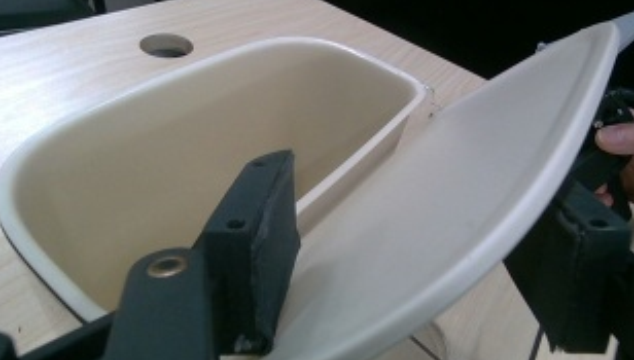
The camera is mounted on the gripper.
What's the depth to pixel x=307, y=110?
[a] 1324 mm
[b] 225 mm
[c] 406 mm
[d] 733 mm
b
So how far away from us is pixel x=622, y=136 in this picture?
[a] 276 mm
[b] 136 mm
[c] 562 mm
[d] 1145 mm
a
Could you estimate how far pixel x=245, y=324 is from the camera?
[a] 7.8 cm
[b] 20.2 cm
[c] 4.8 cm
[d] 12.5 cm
a
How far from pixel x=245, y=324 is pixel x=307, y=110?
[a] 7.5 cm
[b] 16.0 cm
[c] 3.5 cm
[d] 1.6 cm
b
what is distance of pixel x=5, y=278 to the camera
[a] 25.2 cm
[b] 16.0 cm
a
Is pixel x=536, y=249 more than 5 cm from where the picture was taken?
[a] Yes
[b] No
a
